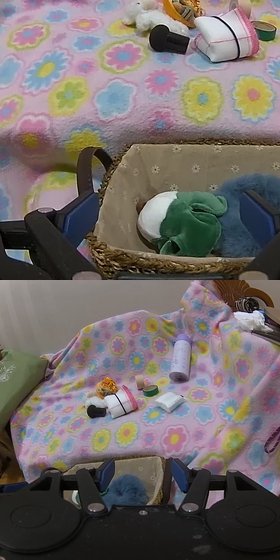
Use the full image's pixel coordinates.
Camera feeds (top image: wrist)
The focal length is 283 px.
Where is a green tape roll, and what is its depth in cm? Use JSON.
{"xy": [264, 29], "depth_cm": 43.1}
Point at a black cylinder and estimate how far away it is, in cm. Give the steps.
Location: (169, 37)
Edges: (149, 37), (189, 41)
Span in pixels = sqrt((189 - 149)^2 + (41 - 37)^2) = 40 px
True span: about 5.7 cm
Distance from the camera = focal length * true span / span in pixels = 283 * 5.7 / 40 = 40.3 cm
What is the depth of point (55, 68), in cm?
34.6
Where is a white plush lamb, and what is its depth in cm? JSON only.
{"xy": [146, 15], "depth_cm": 40.8}
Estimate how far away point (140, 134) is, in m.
0.312
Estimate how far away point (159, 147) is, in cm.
31.5
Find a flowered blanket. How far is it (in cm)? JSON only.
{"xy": [131, 95], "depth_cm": 32.1}
